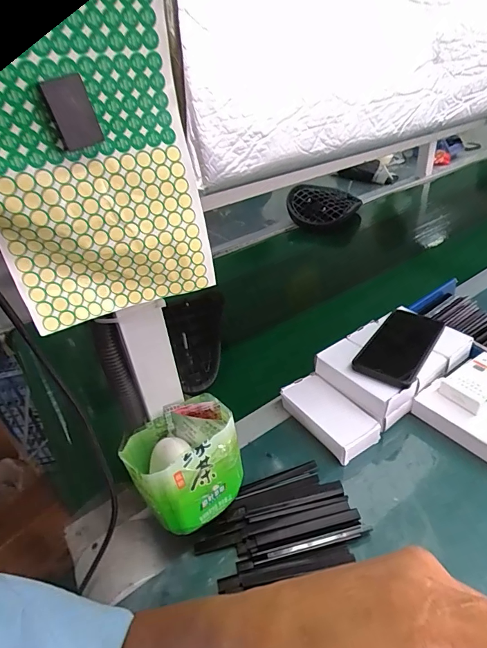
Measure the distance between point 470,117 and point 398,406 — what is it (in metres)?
0.417

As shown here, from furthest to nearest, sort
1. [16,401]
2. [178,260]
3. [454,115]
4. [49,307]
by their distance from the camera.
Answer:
[16,401] → [454,115] → [178,260] → [49,307]

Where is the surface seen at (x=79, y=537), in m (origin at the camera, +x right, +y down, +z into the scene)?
(-0.184, 0.240, 0.444)

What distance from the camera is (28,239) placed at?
273 mm

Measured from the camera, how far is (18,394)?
1323 mm

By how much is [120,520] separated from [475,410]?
45.2 centimetres

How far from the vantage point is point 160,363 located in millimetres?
384

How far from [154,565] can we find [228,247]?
2.787 ft

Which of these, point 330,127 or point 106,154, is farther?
point 330,127

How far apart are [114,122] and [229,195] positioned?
5.39 inches

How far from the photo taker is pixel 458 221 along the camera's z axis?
120.3 centimetres

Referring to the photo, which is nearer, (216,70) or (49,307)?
(49,307)

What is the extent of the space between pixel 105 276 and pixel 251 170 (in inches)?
6.68

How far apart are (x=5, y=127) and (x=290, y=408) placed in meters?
0.451

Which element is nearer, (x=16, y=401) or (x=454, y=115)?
(x=454, y=115)

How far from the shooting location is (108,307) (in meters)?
0.317

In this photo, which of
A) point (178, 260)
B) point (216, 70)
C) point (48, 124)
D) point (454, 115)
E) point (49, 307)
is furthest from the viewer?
point (454, 115)

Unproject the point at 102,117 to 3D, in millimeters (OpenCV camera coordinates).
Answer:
(-95, -138, 265)

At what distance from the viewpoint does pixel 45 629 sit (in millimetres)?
230

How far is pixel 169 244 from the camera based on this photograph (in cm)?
31.2

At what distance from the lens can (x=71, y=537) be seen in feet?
1.448

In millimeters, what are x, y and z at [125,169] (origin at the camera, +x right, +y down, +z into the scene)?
(-84, -111, 283)

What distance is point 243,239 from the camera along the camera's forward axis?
3.803ft
